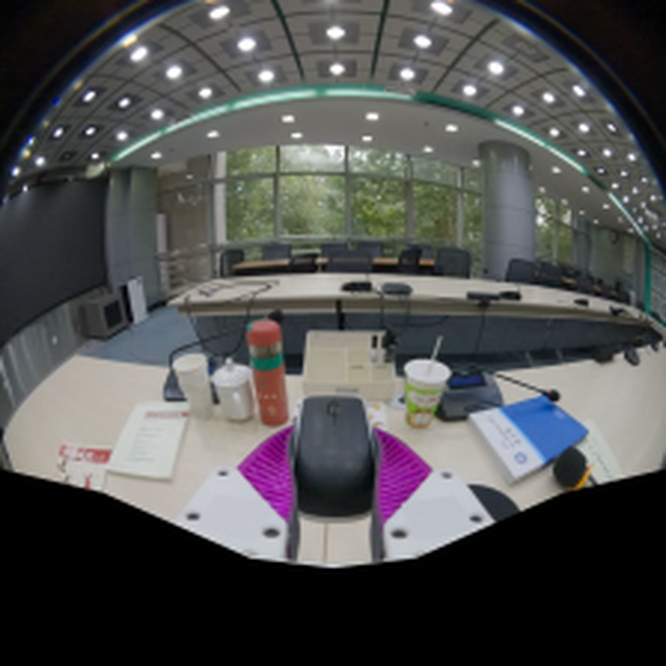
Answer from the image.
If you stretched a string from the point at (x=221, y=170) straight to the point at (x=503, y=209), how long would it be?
536 cm.
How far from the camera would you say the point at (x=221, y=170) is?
430 cm.
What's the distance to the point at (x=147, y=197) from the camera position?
361 cm.
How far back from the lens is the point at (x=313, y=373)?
64 cm.
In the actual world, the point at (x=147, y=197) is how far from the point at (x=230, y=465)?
559 cm.
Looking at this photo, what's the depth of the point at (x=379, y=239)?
516 cm.
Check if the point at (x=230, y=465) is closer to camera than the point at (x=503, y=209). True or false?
True.
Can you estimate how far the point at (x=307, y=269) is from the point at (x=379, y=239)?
290 cm.
